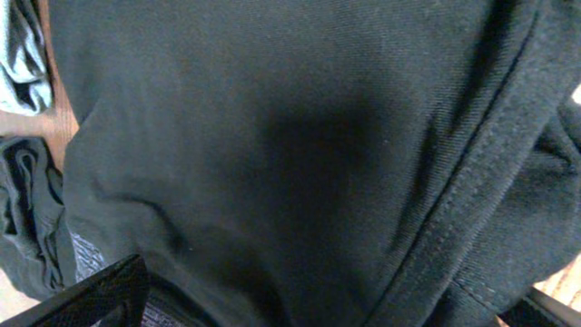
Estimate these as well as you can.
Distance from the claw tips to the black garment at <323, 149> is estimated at 1.6 in.
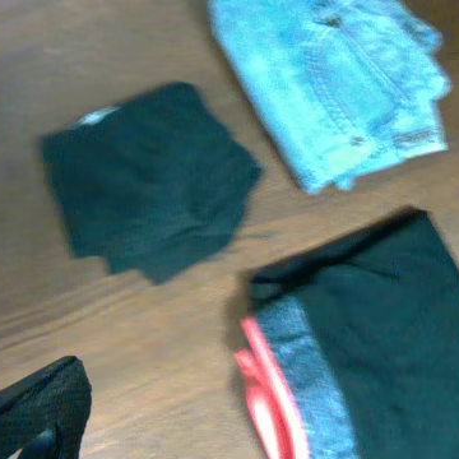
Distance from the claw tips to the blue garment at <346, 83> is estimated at 12.2 in.
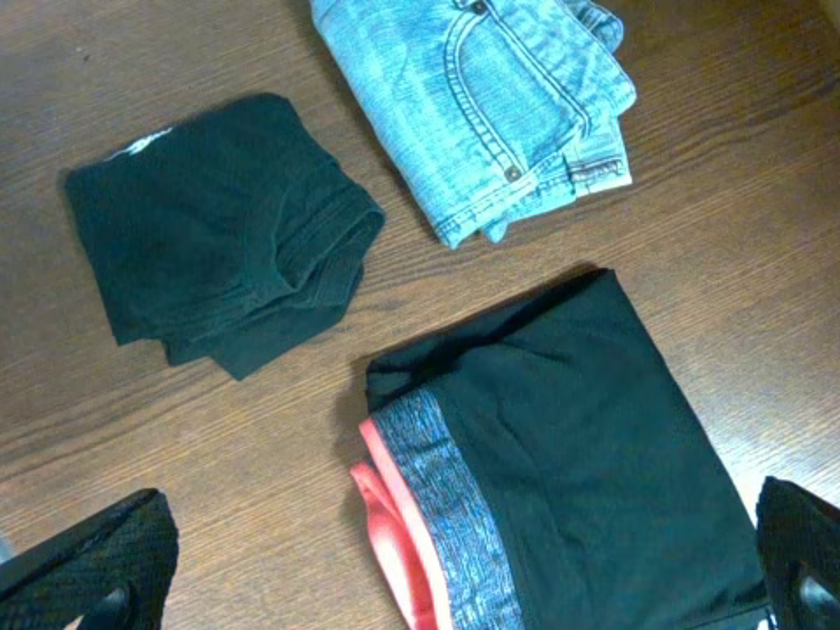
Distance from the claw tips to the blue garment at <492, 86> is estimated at 12.2 in.
